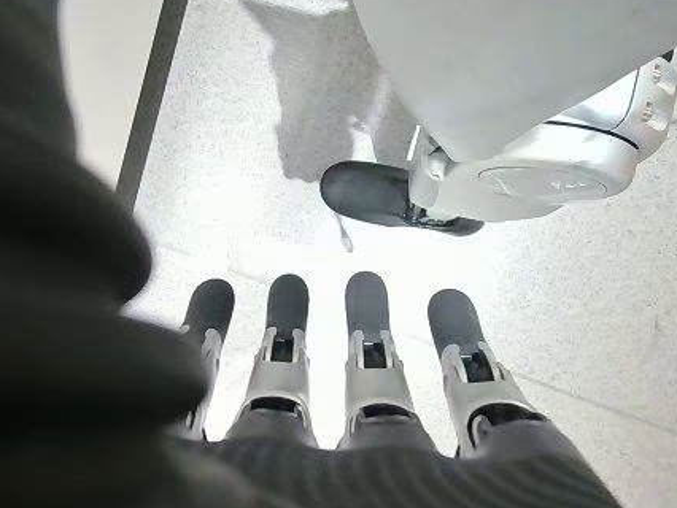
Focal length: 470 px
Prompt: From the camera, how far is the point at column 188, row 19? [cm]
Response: 51 cm

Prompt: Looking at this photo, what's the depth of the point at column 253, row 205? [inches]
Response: 21 in

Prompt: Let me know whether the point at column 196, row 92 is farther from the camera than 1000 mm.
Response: no

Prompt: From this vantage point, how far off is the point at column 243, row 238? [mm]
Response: 535 mm

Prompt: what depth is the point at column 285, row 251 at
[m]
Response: 0.53 m

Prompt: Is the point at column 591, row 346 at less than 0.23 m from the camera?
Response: no

